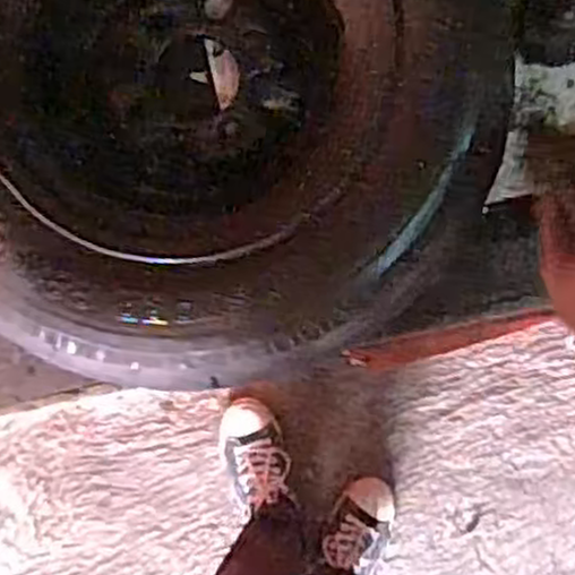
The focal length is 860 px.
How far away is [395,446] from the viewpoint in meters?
1.384

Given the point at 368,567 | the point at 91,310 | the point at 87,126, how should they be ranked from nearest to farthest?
the point at 91,310 < the point at 87,126 < the point at 368,567

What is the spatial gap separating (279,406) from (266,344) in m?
0.730

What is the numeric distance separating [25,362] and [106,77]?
26.0 centimetres

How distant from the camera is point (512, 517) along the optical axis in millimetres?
1389

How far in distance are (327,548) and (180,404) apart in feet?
1.065

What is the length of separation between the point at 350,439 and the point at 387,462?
0.073m

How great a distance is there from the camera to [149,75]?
76.3 centimetres

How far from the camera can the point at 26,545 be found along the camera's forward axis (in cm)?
139.4

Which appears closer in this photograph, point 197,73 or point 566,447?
point 197,73

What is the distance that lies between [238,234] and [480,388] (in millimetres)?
830

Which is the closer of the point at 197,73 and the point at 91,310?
the point at 91,310

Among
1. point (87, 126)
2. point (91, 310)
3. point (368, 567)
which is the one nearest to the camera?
point (91, 310)

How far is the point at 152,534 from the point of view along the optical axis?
1.402m

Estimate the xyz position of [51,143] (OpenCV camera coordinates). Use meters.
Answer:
(-0.192, -0.118, 0.708)

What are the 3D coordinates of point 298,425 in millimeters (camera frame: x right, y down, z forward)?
(17, 215, 1352)

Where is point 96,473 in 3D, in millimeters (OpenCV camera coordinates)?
(-307, 300, 1403)

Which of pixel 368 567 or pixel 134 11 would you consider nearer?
pixel 134 11

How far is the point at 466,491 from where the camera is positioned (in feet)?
4.554

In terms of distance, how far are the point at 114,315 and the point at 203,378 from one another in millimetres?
80

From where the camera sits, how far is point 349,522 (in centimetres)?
135.3

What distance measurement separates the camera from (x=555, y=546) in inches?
54.46

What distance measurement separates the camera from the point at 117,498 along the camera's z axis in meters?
1.400
